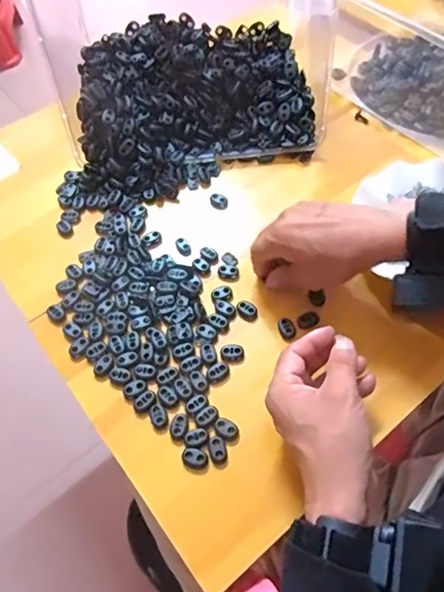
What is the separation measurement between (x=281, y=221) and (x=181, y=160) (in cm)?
20.3

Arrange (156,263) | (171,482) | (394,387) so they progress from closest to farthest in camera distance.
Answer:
1. (171,482)
2. (394,387)
3. (156,263)

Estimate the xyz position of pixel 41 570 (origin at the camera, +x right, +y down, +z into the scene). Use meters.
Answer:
(-0.305, 0.463, 0.806)

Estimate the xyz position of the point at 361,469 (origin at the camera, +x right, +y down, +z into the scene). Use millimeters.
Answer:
(91, 113, 308)

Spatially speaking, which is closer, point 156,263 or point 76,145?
point 156,263

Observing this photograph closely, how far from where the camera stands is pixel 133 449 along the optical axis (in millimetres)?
399

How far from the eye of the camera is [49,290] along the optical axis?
48.9 cm

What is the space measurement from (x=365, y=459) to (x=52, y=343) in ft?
0.998

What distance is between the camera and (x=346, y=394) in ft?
1.089

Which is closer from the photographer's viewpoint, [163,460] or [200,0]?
[163,460]

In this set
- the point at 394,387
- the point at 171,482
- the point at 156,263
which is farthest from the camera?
the point at 156,263

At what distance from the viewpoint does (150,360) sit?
44.0cm

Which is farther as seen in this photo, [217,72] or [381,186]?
[217,72]

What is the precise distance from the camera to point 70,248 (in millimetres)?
522

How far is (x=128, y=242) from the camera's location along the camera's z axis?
1.684 ft

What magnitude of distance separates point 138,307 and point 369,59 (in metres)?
0.507

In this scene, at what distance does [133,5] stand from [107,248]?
312 millimetres

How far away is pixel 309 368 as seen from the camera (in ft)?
1.313

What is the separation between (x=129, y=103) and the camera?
56.4 cm

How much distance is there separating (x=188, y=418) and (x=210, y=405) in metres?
0.022

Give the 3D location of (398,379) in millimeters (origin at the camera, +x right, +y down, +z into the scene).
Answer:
(163, 77, 435)

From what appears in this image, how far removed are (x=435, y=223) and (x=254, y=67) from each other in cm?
34.3

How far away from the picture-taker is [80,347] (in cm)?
45.3
